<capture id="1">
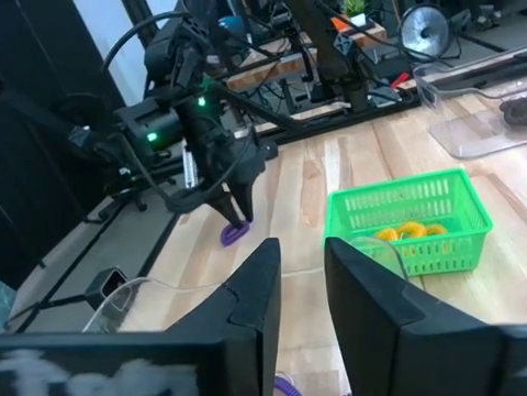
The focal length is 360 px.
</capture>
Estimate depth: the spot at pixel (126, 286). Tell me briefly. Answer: Maybe 18.9 inches.
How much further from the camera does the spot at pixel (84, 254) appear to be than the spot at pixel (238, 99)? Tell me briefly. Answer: Just about 79.0 inches.
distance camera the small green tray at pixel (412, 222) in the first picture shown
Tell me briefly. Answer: Maybe 15.3 inches.
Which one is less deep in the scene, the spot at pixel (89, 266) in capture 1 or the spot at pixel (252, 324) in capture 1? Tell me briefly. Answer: Pretty sure it's the spot at pixel (252, 324) in capture 1.
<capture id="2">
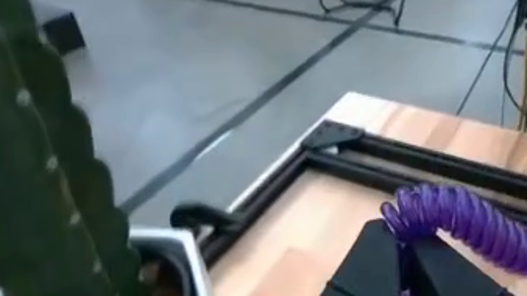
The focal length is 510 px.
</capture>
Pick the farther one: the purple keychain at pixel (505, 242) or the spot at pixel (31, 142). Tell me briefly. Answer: The spot at pixel (31, 142) lies farther out.
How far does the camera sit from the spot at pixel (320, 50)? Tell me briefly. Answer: That's 114.5 inches.
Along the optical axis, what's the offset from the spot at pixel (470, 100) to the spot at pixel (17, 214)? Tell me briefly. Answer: Around -80.0 inches, I think.
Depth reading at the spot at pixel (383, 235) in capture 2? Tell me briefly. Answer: 3.8 inches, roughly.
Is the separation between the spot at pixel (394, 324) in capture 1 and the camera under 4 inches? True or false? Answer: true
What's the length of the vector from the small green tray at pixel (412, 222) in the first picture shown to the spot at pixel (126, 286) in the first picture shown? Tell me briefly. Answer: About 14.5 inches apart.
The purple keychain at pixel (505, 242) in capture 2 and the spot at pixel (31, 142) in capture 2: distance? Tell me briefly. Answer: Somewhere around 8.2 inches.
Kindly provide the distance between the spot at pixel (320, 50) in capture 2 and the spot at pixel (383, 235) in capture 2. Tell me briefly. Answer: Estimated: 113.7 inches.
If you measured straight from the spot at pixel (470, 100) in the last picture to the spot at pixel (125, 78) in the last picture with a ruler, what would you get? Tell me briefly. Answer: It comes to 72.8 inches.
